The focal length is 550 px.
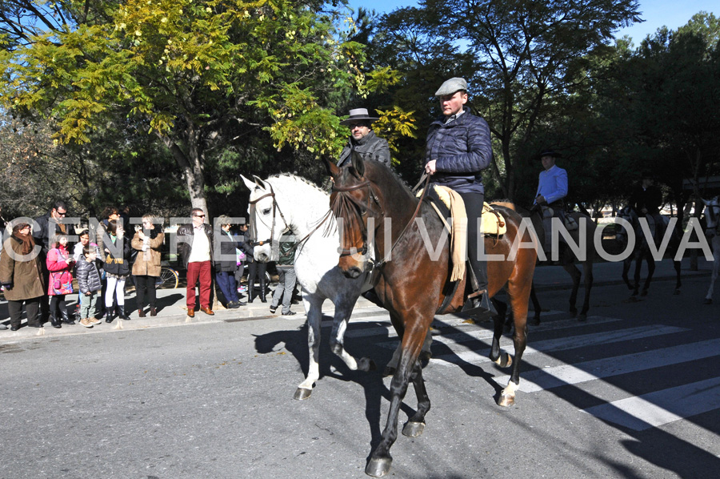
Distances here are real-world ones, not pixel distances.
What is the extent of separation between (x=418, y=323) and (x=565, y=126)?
15.6 m

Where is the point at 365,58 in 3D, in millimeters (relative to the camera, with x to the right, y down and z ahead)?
(134, -4668, 14125)

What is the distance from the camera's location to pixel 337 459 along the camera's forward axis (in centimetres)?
412

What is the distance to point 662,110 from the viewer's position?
2059cm

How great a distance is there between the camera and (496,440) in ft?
14.7

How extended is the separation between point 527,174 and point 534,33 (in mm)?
15600

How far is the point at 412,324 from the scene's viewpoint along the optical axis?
14.1 feet

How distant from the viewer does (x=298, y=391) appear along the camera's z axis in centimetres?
558

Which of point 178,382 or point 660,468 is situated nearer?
point 660,468

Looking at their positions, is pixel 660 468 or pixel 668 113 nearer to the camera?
pixel 660 468

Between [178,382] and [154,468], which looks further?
[178,382]

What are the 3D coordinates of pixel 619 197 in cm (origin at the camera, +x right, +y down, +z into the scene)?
(1588, -257, 3353)

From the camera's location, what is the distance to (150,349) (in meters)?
8.29

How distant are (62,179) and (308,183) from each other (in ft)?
66.9

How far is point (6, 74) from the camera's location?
11227mm

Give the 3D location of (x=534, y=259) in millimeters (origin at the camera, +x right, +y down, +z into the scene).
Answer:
(1925, 225, 6039)

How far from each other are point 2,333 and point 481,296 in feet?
28.6

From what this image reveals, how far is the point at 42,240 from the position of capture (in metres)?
10.8

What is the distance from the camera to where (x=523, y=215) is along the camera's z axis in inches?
361

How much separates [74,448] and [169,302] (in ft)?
30.5

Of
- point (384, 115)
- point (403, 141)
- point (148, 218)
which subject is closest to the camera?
point (148, 218)

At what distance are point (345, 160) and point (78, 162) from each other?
62.3ft

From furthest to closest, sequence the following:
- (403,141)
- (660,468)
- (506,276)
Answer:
1. (403,141)
2. (506,276)
3. (660,468)
